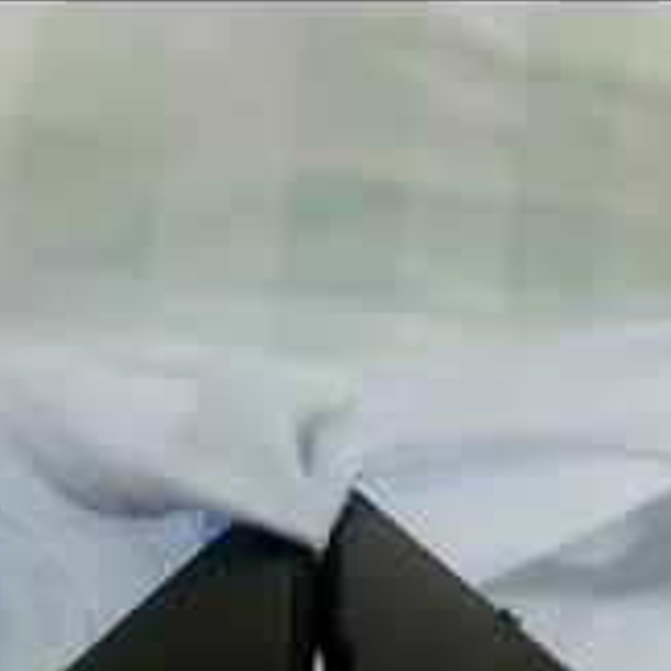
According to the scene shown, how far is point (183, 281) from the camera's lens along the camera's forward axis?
27.4 cm

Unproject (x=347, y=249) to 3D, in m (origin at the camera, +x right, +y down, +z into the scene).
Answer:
(0.004, -0.025, 0.287)

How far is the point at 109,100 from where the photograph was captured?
0.263m

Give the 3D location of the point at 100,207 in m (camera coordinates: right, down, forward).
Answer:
(-0.062, -0.034, 0.264)

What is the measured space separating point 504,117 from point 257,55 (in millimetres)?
81

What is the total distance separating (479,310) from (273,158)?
0.081m

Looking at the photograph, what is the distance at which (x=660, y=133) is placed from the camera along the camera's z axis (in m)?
0.333

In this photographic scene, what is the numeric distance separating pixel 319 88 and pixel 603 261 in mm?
109

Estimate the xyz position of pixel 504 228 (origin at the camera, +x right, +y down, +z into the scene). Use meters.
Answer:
(0.052, -0.033, 0.306)

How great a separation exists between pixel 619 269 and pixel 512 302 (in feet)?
0.130

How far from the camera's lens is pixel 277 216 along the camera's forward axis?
27.9 cm

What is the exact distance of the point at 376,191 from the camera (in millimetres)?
293

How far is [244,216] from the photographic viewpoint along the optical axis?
279 millimetres

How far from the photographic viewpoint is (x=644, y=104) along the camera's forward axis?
329mm

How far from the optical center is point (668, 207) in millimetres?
331

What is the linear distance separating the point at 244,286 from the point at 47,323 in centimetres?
5.5

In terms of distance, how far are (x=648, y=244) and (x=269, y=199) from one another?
0.132 metres

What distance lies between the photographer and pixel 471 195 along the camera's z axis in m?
0.303
